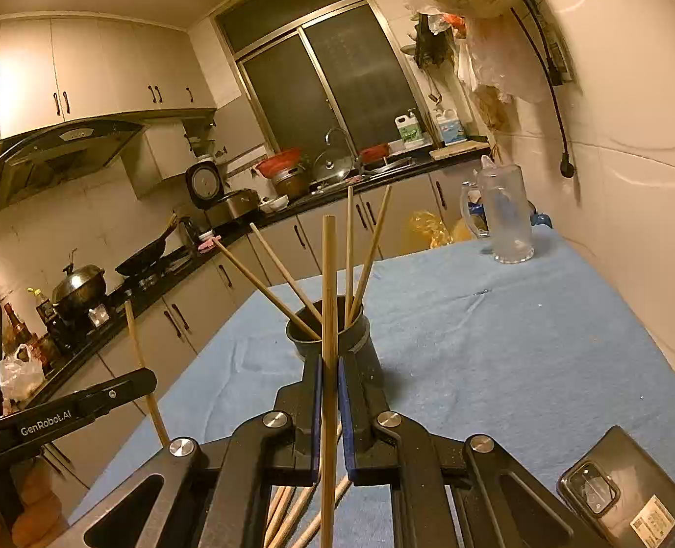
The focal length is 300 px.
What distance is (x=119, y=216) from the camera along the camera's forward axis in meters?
1.427

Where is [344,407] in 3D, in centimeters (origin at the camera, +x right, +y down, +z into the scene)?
(0.2, 4.2, 8.8)

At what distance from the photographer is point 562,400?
0.200 m

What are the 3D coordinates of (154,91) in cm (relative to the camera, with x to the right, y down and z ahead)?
(-110.3, -113.4, 134.3)

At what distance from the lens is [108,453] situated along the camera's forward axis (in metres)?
0.663

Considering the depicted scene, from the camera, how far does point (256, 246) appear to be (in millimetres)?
1772

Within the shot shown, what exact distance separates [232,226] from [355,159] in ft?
3.076

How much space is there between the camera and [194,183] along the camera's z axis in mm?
1708

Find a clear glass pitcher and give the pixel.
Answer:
(502, 218)

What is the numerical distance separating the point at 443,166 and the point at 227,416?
1.376 metres

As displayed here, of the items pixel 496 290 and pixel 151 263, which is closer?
pixel 496 290

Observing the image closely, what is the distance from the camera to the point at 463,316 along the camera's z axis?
1.236ft

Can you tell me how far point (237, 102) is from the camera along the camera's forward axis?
1894 millimetres

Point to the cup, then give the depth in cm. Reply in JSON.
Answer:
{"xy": [356, 339], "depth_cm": 27.9}

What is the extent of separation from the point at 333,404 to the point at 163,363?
118.7 cm

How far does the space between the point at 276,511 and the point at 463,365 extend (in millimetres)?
241

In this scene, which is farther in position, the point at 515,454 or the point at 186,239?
the point at 186,239

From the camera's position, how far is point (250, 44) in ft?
5.686

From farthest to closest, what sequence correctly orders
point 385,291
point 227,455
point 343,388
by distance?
point 385,291 > point 343,388 > point 227,455
